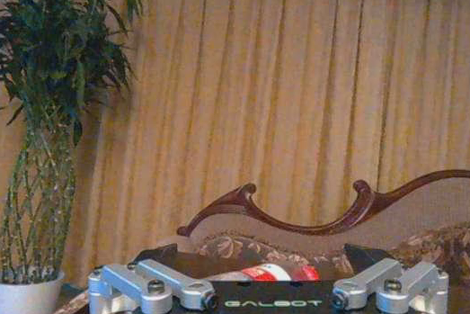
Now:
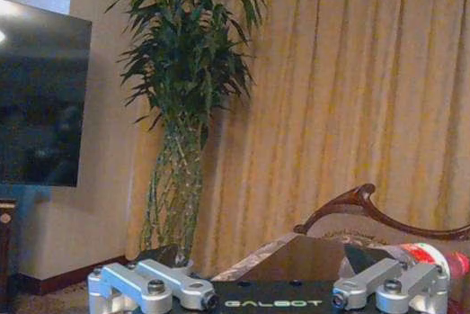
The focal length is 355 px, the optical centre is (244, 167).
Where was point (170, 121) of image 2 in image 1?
[33, 115]
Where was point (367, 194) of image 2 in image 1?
[249, 194]
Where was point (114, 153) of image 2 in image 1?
out of view
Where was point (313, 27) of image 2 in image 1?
[199, 24]
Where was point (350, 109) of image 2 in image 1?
[235, 109]
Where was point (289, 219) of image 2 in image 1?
[175, 221]
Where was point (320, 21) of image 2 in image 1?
[206, 18]
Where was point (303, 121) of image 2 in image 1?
[188, 119]
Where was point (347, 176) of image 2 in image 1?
[232, 176]
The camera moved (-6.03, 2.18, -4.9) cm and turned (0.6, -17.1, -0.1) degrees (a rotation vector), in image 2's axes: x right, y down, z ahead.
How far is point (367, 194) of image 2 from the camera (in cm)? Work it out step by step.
In image 1: (249, 194)
Lens distortion: small
Without the rotation = (249, 194) rotated by (-0.6, 17.1, 0.1) degrees = (359, 199)
Parallax in x = 359 - 367 = -8 px, too small to triangulate
Depth by eye ≈ 174.3 cm
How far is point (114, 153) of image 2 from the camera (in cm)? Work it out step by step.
In image 1: out of view, so can't triangulate
Depth by eye ≈ 261.1 cm
